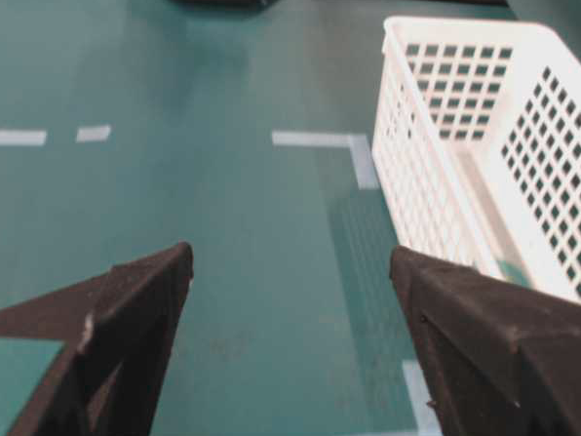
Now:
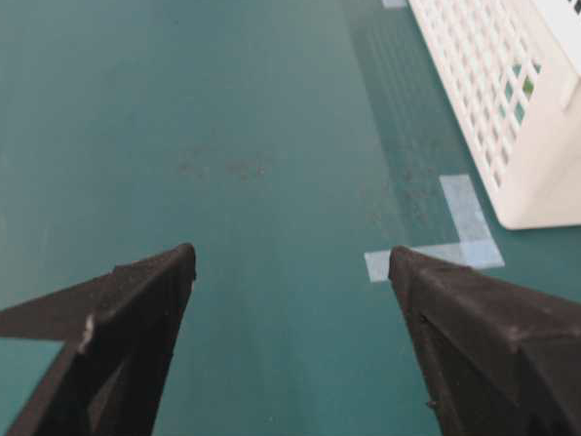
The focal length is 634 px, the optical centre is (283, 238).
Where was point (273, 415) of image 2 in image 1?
out of view
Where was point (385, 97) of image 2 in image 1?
[356, 280]
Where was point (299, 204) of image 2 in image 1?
[274, 389]
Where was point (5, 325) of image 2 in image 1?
on the gripper
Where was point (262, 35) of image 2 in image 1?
[248, 213]
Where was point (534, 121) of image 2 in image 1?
hidden
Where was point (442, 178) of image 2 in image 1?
[404, 366]
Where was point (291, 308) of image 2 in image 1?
out of view
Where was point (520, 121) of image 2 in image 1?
hidden
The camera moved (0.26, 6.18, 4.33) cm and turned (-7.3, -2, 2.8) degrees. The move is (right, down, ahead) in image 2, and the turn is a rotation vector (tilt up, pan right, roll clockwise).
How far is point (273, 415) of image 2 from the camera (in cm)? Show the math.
Match in image 1: out of view, so can't triangulate
Estimated depth ≈ 28.1 cm
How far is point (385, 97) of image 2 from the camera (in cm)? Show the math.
Match in image 1: (356, 280)
Lens distortion: small
Without the rotation = (356, 280) rotated by (7.3, 2, -2.8) degrees = (379, 195)
Disparity in y = 195 − 97 = 98 px
Pixels from centre = 195 − 238 = -43 px
Depth = (focal length × move down − pixels from centre × move ahead) / disparity = (634 × 6.18 − (-43) × 4.33) / 98 = (3918.12 − (-186.19)) / 98 = 4104.31 / 98 = 41.9 cm
